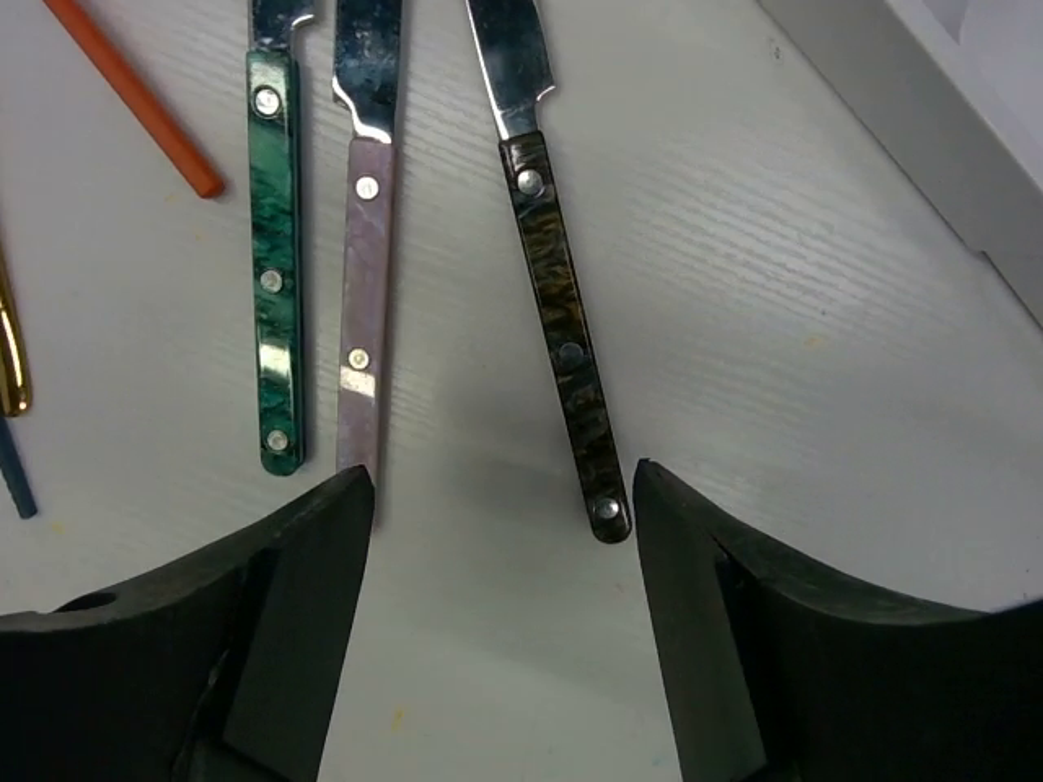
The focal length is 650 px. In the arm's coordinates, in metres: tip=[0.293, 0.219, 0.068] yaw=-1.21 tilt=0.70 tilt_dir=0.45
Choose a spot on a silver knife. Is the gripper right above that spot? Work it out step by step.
Silver knife: at (367, 39)
Where the gripper would land: (517, 437)
Offset right in the picture ~ -0.036 m
Offset up in the picture ~ 0.106 m
Picture right, in the arm's axes = (cos(yaw), sin(yaw)) = (cos(-1.21), sin(-1.21)) = (0.353, -0.936)
Picture up, in the arm's axes = (-sin(yaw), cos(yaw)) = (0.936, 0.353)
Move = offset right * picture right + offset up * picture up = -0.036 * (0.353, -0.936) + 0.106 * (0.936, 0.353) = (0.087, 0.071) m
Goal = tip + move = (0.293, 0.219) + (0.087, 0.071) = (0.380, 0.290) m
Length of the move = sqrt(0.087**2 + 0.071**2) = 0.112 m
Lined up (within 0.02 m)? 0.112 >= 0.02, so no
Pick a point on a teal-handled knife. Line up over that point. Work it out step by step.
Teal-handled knife: at (272, 85)
Where the gripper would land: (517, 437)
Offset right in the picture ~ -0.060 m
Offset up in the picture ~ 0.095 m
Picture right, in the arm's axes = (cos(yaw), sin(yaw)) = (cos(-1.21), sin(-1.21)) = (0.353, -0.936)
Picture up, in the arm's axes = (-sin(yaw), cos(yaw)) = (0.936, 0.353)
Move = offset right * picture right + offset up * picture up = -0.060 * (0.353, -0.936) + 0.095 * (0.936, 0.353) = (0.068, 0.090) m
Goal = tip + move = (0.293, 0.219) + (0.068, 0.090) = (0.361, 0.309) m
Length of the move = sqrt(0.068**2 + 0.090**2) = 0.113 m
Lined up to begin with (within 0.02 m)? 0.113 >= 0.02, so no
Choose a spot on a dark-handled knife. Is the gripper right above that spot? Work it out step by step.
Dark-handled knife: at (509, 33)
Where the gripper would land: (517, 437)
Offset right in the picture ~ 0.001 m
Offset up in the picture ~ 0.107 m
Picture right, in the arm's axes = (cos(yaw), sin(yaw)) = (cos(-1.21), sin(-1.21)) = (0.353, -0.936)
Picture up, in the arm's axes = (-sin(yaw), cos(yaw)) = (0.936, 0.353)
Move = offset right * picture right + offset up * picture up = 0.001 * (0.353, -0.936) + 0.107 * (0.936, 0.353) = (0.101, 0.037) m
Goal = tip + move = (0.293, 0.219) + (0.101, 0.037) = (0.394, 0.256) m
Length of the move = sqrt(0.101**2 + 0.037**2) = 0.108 m
Lined up (within 0.02 m)? 0.108 >= 0.02, so no
